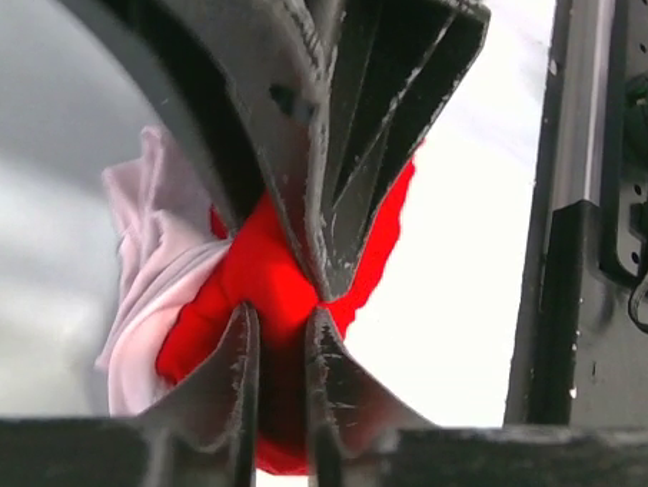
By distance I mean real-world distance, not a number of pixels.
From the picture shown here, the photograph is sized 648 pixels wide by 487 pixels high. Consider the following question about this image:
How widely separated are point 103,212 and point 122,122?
0.031m

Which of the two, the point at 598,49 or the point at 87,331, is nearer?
the point at 87,331

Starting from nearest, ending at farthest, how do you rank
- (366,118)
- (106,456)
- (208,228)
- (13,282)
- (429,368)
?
1. (106,456)
2. (366,118)
3. (13,282)
4. (208,228)
5. (429,368)

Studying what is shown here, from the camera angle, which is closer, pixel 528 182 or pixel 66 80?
pixel 66 80

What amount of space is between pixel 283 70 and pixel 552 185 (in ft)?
0.827

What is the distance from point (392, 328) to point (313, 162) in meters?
0.115

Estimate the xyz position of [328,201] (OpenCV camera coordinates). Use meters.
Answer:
(0.001, -0.010, 0.129)

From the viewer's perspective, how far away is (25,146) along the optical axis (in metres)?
0.156

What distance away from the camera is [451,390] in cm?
21.7

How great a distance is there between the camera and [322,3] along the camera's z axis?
0.084 metres

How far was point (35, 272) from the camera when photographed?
0.150 metres

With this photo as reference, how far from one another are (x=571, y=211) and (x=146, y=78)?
0.808 feet

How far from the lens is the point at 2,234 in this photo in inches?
5.81

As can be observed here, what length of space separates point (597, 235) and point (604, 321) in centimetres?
4.3

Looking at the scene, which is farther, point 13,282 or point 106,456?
point 13,282

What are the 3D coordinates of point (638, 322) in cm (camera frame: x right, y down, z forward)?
(14.9, 3.8, 27.2)

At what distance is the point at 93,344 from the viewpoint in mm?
153

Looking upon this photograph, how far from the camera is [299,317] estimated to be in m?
0.137

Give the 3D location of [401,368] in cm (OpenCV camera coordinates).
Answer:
(2.8, 4.6, 20.7)

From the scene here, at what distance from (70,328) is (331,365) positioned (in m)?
0.087

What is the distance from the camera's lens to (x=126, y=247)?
0.536ft

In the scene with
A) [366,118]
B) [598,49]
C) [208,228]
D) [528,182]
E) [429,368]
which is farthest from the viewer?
[598,49]

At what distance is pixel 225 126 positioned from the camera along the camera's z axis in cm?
12.1
